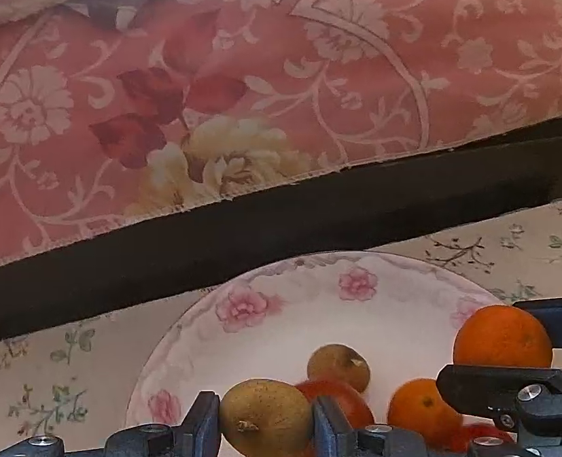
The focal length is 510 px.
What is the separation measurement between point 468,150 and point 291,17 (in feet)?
0.428

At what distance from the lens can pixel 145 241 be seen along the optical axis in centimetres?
26.6

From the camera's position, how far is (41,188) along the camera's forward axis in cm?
23.9

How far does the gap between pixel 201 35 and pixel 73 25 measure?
6.4 centimetres

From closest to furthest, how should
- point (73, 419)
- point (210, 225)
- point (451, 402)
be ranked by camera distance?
point (451, 402)
point (73, 419)
point (210, 225)

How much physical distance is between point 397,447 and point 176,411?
0.135 m

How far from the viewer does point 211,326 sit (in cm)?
23.3

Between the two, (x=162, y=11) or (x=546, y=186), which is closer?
(x=162, y=11)

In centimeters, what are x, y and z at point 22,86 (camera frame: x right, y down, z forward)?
(-12.6, -7.3, 22.2)

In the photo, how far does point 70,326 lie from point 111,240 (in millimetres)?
59

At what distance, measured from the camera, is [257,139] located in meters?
0.258

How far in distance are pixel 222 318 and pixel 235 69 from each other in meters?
0.123

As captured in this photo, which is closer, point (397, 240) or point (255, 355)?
point (255, 355)

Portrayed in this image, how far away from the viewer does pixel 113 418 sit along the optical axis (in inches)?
8.82

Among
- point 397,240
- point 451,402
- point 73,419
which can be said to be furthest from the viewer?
point 397,240

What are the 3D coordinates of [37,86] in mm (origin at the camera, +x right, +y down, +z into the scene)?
(-118, -73, 224)

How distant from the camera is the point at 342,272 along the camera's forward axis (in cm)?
25.1

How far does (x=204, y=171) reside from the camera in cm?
25.6

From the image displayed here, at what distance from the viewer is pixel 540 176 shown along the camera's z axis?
31.7 centimetres

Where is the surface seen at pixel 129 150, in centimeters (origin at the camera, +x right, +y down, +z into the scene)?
(-7.5, -4.0, 24.4)

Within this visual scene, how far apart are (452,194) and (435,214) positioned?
17 millimetres

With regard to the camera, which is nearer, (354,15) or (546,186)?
(354,15)

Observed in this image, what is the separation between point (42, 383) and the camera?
241mm
